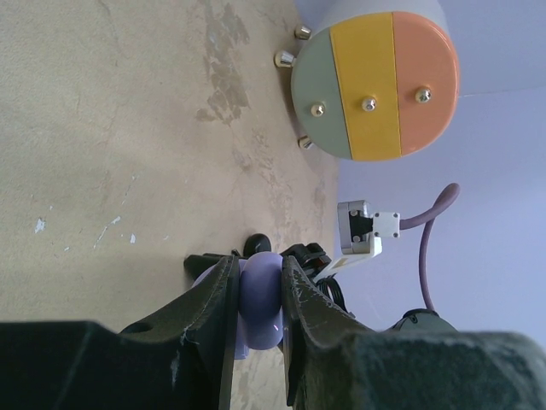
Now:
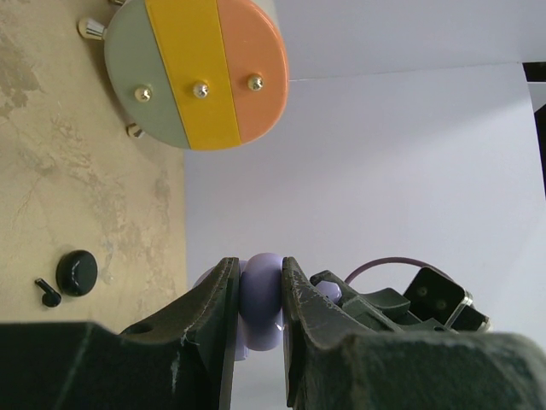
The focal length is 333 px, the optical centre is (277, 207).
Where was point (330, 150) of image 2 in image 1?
[497, 169]
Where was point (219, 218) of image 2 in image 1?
hidden
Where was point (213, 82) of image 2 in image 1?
[381, 96]
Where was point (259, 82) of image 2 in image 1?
[427, 94]
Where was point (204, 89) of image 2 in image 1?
[372, 103]
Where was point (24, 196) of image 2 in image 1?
[232, 185]
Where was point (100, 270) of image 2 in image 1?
hidden
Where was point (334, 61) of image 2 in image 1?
[510, 72]
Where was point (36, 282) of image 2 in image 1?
[232, 251]
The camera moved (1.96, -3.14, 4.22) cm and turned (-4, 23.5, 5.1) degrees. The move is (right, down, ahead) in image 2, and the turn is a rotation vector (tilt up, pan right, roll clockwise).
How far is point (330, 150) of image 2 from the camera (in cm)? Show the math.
Match in image 1: (497, 169)
Lens distortion: small
Corrected for the turn = (497, 169) rotated by (4, -23.5, -5.1) degrees = (332, 141)
Disparity in y = 141 - 150 = -9 px, too small to triangulate
Depth by eye ~ 84.4 cm
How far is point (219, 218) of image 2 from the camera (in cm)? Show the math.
Match in image 1: hidden, so can't triangulate
Depth by eye ~ 81.2 cm
